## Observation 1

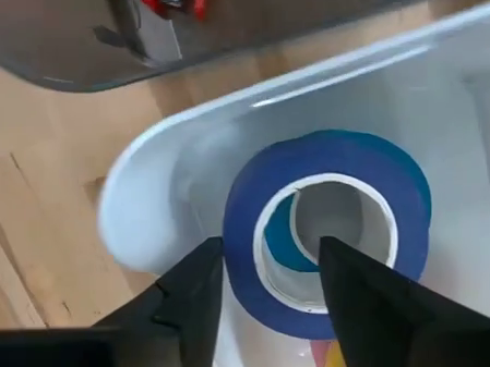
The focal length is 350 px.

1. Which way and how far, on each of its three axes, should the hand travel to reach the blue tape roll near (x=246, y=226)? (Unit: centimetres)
left by 0.9 centimetres, up by 1.1 centimetres, back by 0.7 centimetres
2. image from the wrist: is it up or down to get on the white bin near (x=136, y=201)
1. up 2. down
1
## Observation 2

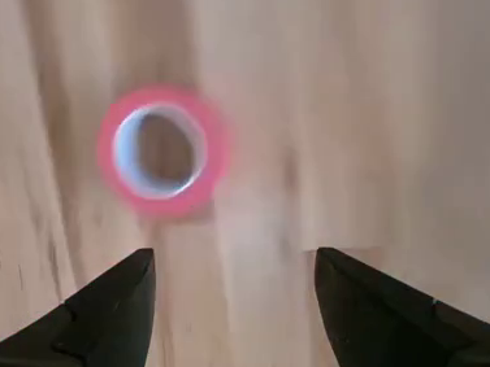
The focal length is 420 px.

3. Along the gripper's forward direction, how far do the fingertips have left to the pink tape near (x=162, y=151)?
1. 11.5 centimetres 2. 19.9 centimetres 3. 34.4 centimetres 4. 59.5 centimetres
1
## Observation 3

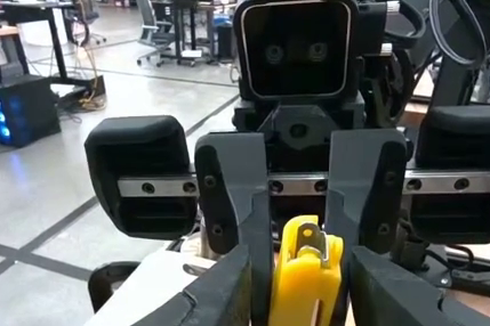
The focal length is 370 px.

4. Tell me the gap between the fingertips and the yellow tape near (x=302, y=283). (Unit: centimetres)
1.6 centimetres
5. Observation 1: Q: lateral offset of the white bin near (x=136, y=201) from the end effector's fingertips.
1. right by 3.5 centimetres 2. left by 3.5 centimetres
2
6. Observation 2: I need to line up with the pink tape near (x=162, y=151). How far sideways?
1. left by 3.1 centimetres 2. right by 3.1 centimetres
1
